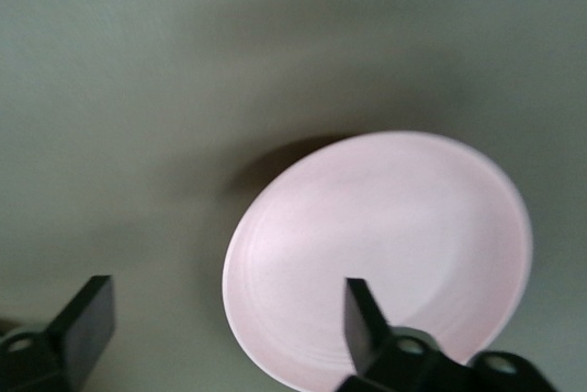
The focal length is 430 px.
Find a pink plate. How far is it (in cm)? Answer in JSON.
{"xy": [408, 212], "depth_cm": 28.6}
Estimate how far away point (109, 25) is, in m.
0.245
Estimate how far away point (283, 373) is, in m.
0.289
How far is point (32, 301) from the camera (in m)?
0.294
